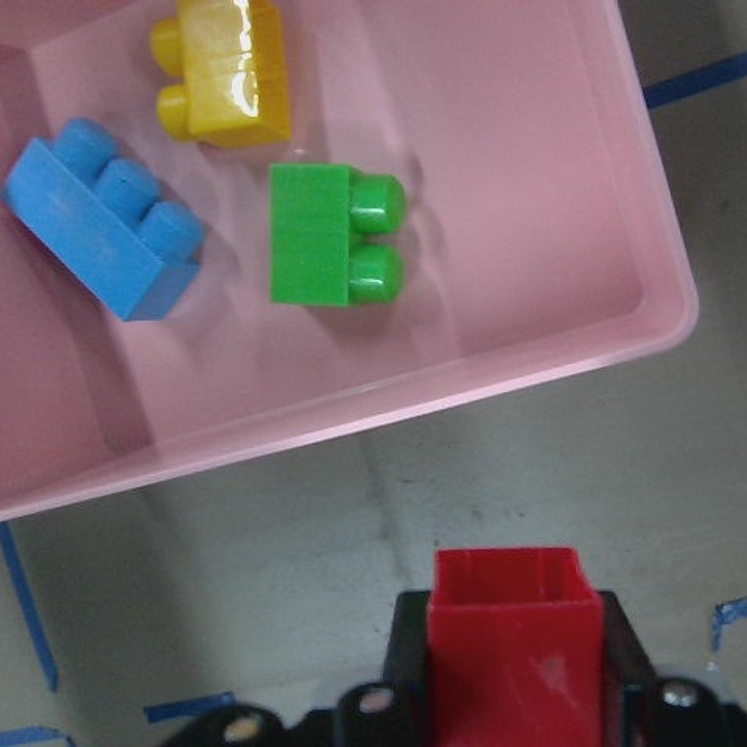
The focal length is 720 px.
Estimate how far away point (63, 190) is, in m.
0.350
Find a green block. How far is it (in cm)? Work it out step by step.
Location: (327, 206)
Edges: (337, 165), (337, 305)
Size in pixels = 305 - 165 = 140 px
Physical size: about 6.3 cm
Depth = focal length * physical size / size in pixels = 720 * 6.3 / 140 = 32.4 cm
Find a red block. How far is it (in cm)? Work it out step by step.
Location: (514, 626)
Edges: (428, 647), (601, 647)
Size in pixels = 601 - 428 = 173 px
Physical size: about 3.1 cm
Depth = focal length * physical size / size in pixels = 720 * 3.1 / 173 = 12.9 cm
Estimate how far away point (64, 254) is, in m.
0.354
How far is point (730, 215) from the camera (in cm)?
32.2
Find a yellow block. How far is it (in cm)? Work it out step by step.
Location: (223, 45)
Edges: (172, 76), (285, 69)
Size in pixels = sqrt((285 - 172)^2 + (76 - 69)^2) = 113 px
Physical size: about 5.6 cm
Depth = focal length * physical size / size in pixels = 720 * 5.6 / 113 = 35.7 cm
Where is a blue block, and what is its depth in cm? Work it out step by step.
Location: (87, 201)
Edges: (30, 144), (182, 291)
Size in pixels = sqrt((182 - 30)^2 + (291 - 144)^2) = 211 px
Physical size: about 10.0 cm
Depth = focal length * physical size / size in pixels = 720 * 10.0 / 211 = 34.1 cm
